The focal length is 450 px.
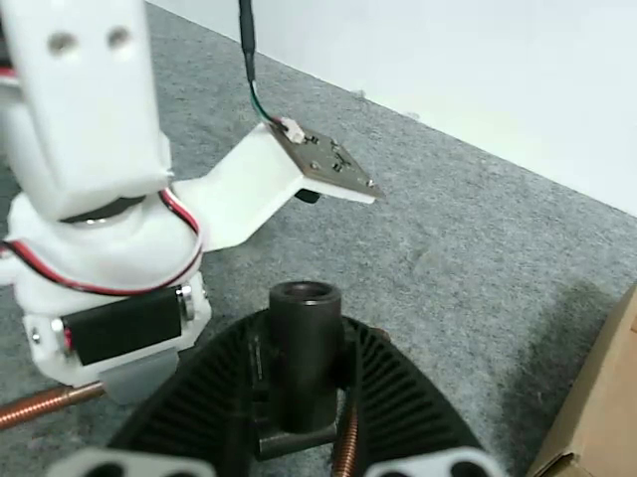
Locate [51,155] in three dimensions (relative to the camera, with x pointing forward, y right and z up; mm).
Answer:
(109, -68, 20)

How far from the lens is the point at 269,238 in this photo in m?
0.28

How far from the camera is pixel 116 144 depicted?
116mm

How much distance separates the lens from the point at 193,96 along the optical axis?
40.2cm

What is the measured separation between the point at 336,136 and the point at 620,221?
0.25 metres

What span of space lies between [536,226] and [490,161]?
0.299ft

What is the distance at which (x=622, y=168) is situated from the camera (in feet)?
1.25

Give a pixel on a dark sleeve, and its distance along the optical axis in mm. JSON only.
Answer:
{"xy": [304, 348], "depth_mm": 109}

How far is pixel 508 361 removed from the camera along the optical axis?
248 millimetres

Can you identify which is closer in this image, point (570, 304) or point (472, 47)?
point (570, 304)

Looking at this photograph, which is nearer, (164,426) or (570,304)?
(164,426)

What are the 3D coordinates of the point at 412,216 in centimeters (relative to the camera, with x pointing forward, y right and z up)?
(33.1, 6.1, 1.7)

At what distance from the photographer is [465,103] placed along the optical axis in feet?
1.38

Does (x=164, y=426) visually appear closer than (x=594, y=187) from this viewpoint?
Yes

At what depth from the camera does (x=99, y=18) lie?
99mm

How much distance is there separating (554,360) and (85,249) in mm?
243

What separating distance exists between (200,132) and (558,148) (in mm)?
309

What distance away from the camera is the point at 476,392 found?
229 millimetres
